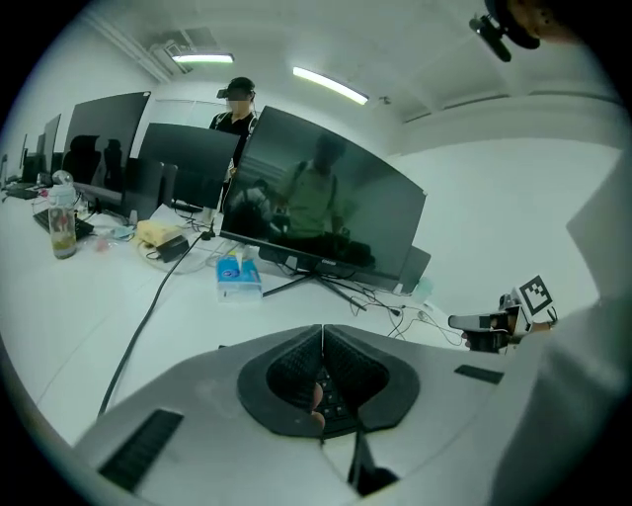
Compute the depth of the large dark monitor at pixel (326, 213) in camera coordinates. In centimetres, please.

It's 39.1 centimetres away.

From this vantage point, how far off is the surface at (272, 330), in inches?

Approximately 10.5 inches.

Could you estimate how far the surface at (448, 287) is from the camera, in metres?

Approximately 1.160 metres.

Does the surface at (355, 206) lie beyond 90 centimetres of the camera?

No.

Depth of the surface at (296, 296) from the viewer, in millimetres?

The camera is 399 millimetres from the surface at (296, 296).

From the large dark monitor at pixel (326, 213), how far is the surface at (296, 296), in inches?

roughly 9.5 inches

